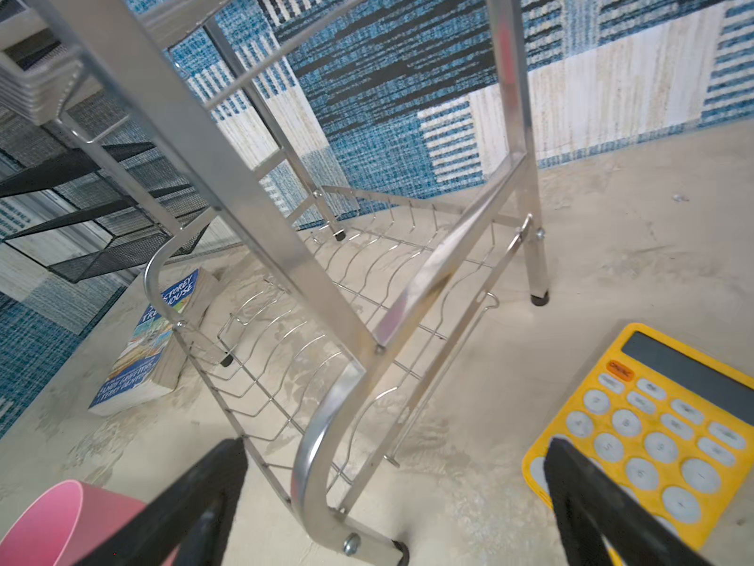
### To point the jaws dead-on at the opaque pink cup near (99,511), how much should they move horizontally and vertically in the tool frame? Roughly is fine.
22 cm to the left, then 16 cm down.

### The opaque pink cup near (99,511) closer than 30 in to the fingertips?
Yes.

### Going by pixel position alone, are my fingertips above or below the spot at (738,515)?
Above.

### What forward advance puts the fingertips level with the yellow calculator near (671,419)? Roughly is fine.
8 cm.

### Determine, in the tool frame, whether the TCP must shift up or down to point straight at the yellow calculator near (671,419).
Down.

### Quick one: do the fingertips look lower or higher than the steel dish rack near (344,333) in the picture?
Lower.

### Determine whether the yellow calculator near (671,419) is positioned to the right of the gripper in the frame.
Yes.

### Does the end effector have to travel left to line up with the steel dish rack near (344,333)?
Yes.

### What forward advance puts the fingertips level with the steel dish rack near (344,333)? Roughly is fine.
4 cm.

